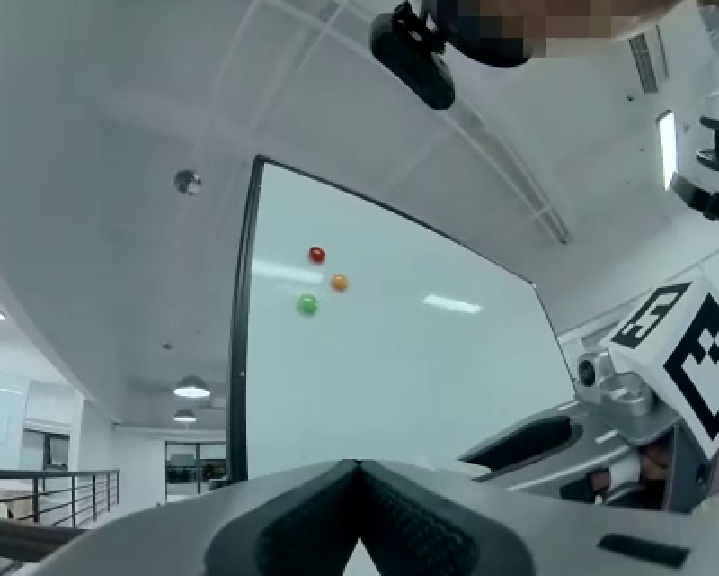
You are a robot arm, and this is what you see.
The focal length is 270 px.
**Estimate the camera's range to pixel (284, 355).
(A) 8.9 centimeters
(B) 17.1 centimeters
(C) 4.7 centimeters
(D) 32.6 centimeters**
(D)

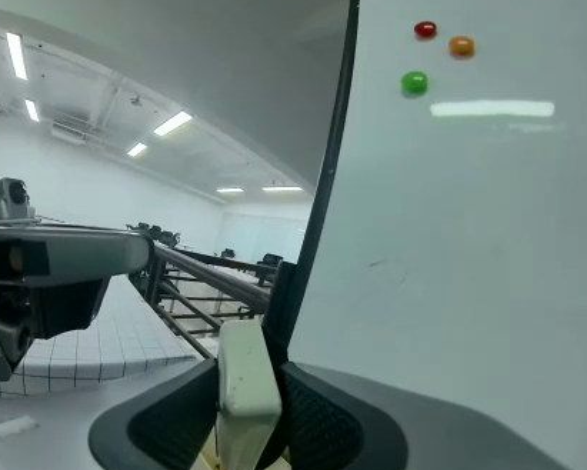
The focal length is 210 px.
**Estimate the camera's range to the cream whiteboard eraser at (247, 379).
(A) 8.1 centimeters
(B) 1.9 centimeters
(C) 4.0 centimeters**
(A)

